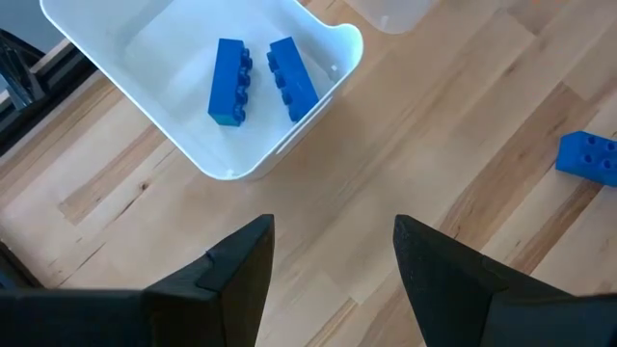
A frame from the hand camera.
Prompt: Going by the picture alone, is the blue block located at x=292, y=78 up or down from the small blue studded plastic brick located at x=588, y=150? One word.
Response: Up.

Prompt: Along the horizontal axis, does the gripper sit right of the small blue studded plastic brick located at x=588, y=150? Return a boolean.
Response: False

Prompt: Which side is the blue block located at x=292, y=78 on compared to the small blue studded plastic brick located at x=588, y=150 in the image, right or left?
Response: Left.

